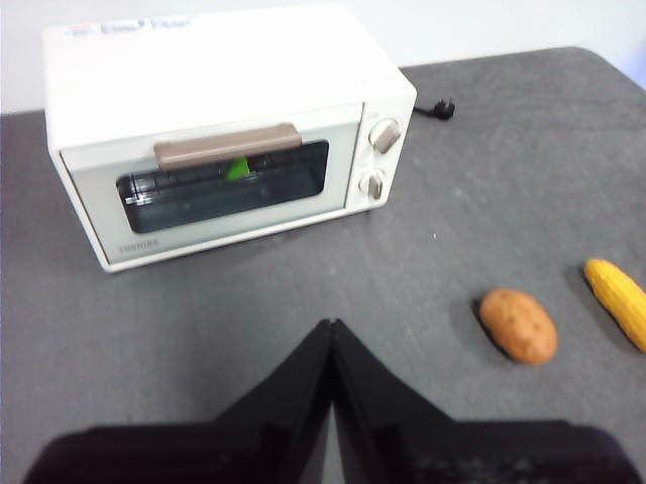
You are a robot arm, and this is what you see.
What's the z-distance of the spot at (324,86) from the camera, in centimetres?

Approximately 48.4cm.

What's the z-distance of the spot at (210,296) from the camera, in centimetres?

Approximately 54.6cm.

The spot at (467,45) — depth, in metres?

Approximately 0.959m.

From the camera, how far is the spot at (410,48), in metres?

Approximately 0.914m.

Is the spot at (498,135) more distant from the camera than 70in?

Nope.

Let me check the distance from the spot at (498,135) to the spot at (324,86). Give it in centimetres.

Approximately 44.4cm.

